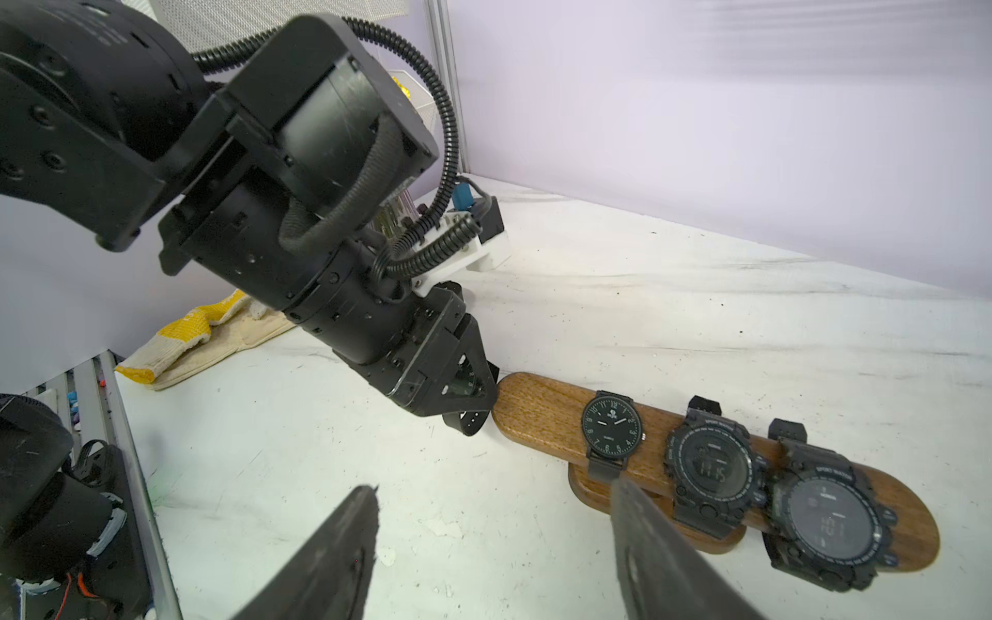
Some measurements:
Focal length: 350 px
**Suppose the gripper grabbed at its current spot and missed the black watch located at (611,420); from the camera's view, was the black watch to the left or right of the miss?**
right

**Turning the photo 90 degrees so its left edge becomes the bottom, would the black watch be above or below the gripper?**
above

